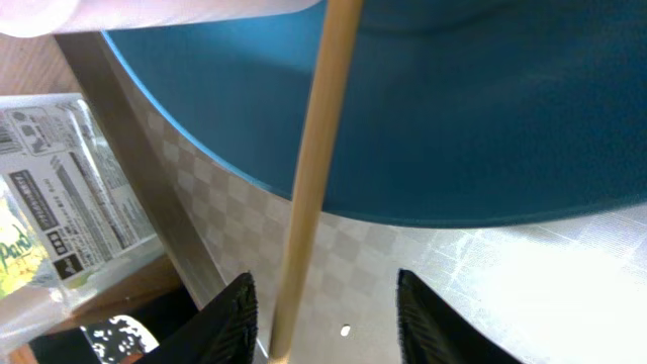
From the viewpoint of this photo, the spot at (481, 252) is 11.5 cm away.
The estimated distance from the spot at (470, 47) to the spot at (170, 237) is 17.5 cm.
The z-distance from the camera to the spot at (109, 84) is 18.5 cm.
